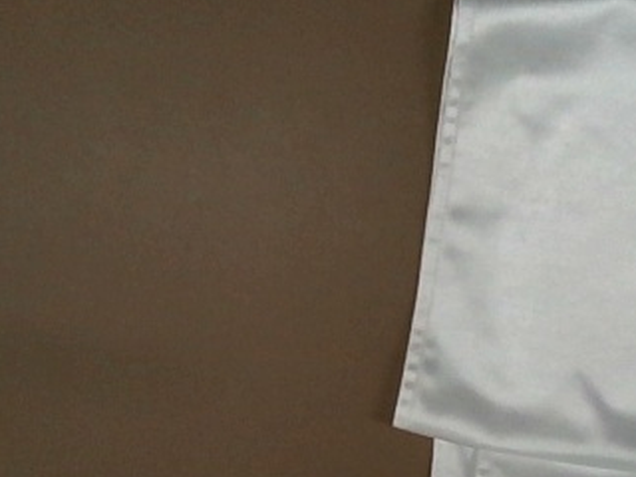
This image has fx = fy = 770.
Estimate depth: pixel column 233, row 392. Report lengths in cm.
55.8 centimeters.
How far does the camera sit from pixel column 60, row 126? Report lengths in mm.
592 millimeters.
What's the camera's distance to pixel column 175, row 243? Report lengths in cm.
57.1 centimeters.
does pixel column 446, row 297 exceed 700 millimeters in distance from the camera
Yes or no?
No.
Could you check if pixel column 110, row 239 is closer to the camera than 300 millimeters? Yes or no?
No.
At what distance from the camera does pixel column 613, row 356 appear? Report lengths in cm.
49.5 centimeters.
